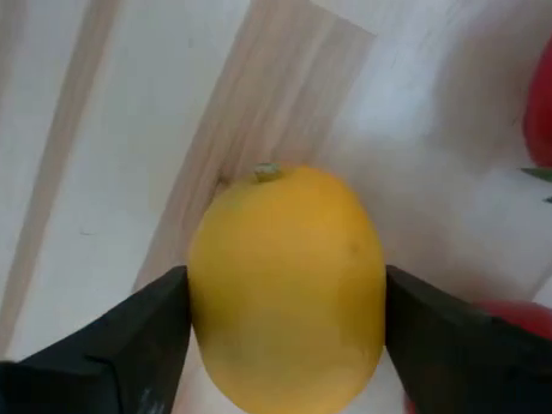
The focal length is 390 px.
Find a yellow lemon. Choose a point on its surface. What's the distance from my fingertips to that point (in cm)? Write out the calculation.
Where the fingertips would meet: pixel (286, 285), depth ≈ 10.9 cm
Yellow lemon: pixel (287, 292), depth ≈ 8.6 cm
Ahead = object depth - fingertip depth = 8.6 - 10.9 = -2.3 cm
Right of the fingertips ≈ -0.2 cm
Down from the fingertips ≈ -0.2 cm
Straight-line distance = √(ahead² + right² + down²) = √((-2.3)² + (-0.2)² + (-0.2)²) = 2.3 cm
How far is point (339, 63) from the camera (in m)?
0.116
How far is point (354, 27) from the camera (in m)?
0.113
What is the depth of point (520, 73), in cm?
11.5
